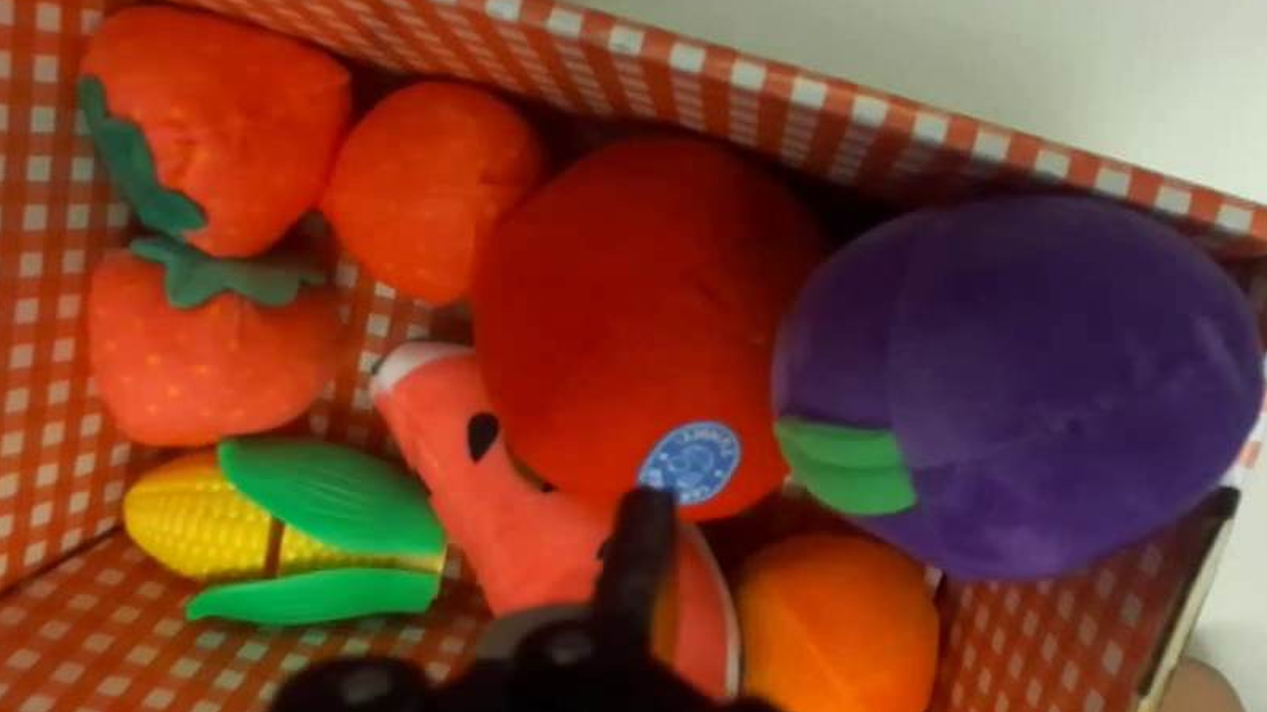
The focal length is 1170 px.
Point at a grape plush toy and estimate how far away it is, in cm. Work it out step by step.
Pixel: (1035, 384)
Edge pixels: (775, 428), (1260, 347)
Size in pixels = √((1260 - 775)² + (428 - 347)²) = 492 px
Physical size ≈ 8.1 cm
Depth = focal length · physical size / size in pixels = 1170 · 8.1 / 492 = 19.3 cm
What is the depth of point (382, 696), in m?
0.106
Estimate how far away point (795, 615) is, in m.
0.275
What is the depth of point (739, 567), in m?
0.292
